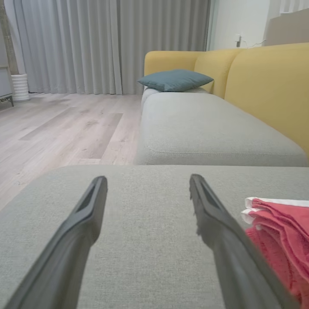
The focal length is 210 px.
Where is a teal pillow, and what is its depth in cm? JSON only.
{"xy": [175, 80], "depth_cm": 166.3}
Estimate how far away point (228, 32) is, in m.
2.37
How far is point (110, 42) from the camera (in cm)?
336.5
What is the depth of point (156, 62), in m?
2.72
